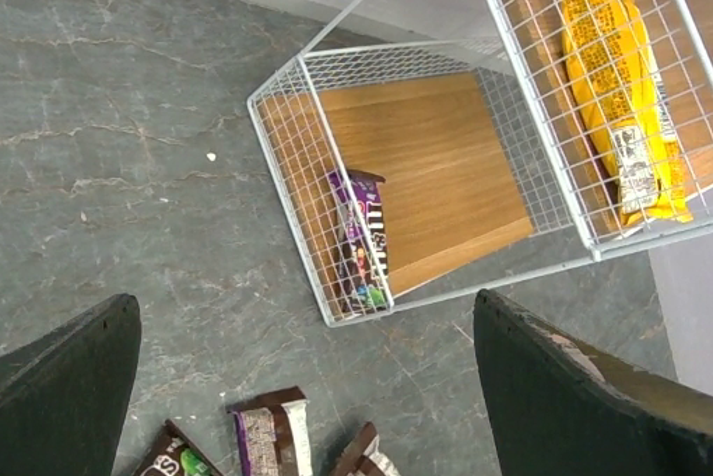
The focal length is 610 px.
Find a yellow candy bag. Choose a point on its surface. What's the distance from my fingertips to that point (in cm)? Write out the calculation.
Where the fingertips would meet: pixel (303, 304), depth ≈ 14.9 cm
Yellow candy bag: pixel (617, 86), depth ≈ 29.6 cm
Ahead = object depth - fingertip depth = 29.6 - 14.9 = 14.7 cm
Right of the fingertips ≈ 15.3 cm
Down from the fingertips ≈ -8.9 cm
Total distance = √(ahead² + right² + down²) = √(14.7² + 15.3² + (-8.9)²) = 23.0 cm
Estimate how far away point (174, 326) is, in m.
0.421
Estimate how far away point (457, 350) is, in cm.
56.7
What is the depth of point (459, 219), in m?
0.597
